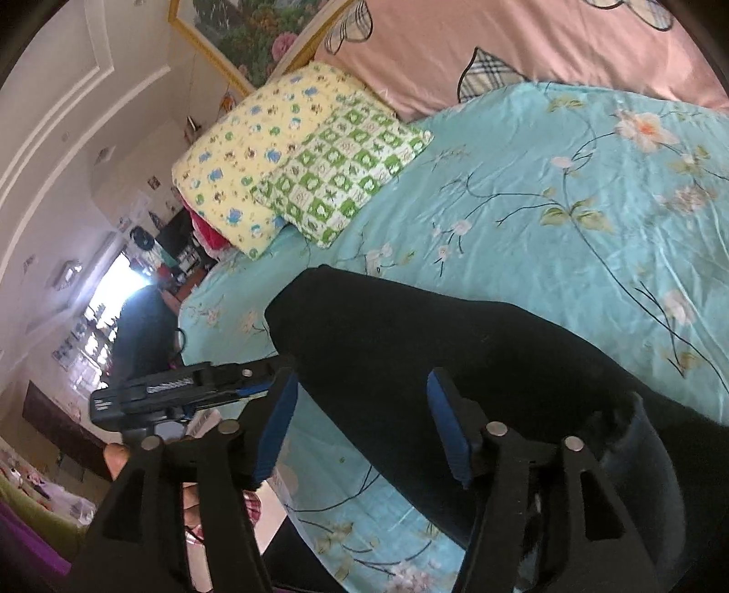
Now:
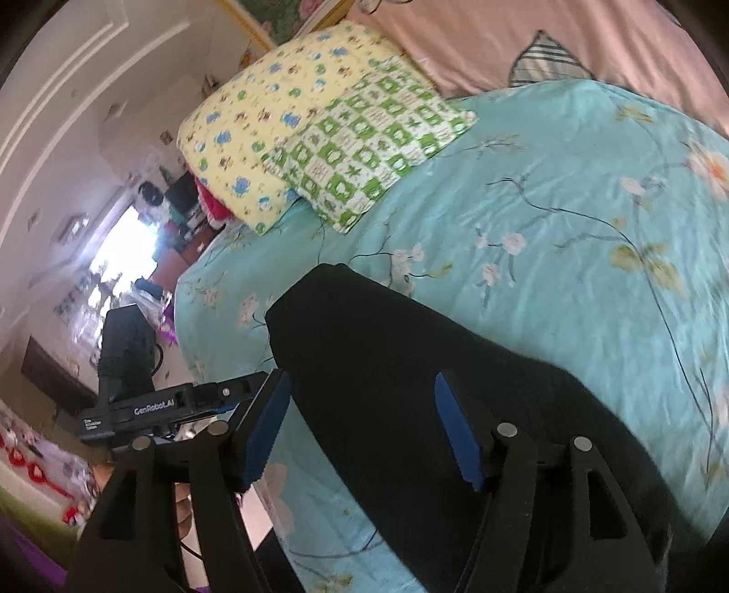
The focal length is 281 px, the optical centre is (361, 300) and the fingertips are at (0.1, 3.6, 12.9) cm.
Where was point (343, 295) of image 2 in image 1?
[327, 285]
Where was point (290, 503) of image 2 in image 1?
[293, 465]
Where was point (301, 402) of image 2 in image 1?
[305, 381]
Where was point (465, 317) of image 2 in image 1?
[426, 285]
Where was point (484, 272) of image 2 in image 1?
[439, 252]
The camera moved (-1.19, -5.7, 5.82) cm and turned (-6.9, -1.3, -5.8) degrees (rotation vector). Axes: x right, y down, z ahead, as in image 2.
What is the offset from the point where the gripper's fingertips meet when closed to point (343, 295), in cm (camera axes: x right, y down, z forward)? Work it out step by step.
Same point in image 1: (327, 285)
Lens distortion: small
Without the rotation = (327, 285) rotated by (6.9, 1.3, 5.8) degrees = (336, 248)
Shift in y = 248 − 295 = -47 px
Pixels from centre = 248 − 300 = -52 px
Depth = (focal length × move down − pixels from centre × move ahead) / shift = (281 × (-5.7) − (-52) × 5.82) / (-47) = (-1601.7 − (-302.64)) / (-47) = -1299.06 / (-47) = 27.6 cm
Right of the camera = (x − centre x) × depth / focal length = (343 − 361) × 27.6 / 281 = -1.8 cm
Down from the camera = (y − centre y) × depth / focal length = (295 − 300) × 27.6 / 281 = -0.5 cm
Offset = (right, down, depth) − fingertips = (-1.8, -0.5, 27.6) − (0.1, 3.6, 12.9) = (-1.9, -4.1, 14.7) cm
Between the fingers? no
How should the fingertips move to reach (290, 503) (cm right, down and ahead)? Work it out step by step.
Same point in image 1: (293, 465)
Lens distortion: too large to triangulate
Depth ≈ 19.9 cm
Right of the camera ≈ -6.4 cm
Down from the camera ≈ 18.4 cm
Offset = (right, down, depth) − fingertips = (-6.4, 18.4, 19.9) − (0.1, 3.6, 12.9) = (-6.5, 14.8, 7.0) cm
Between the fingers? no
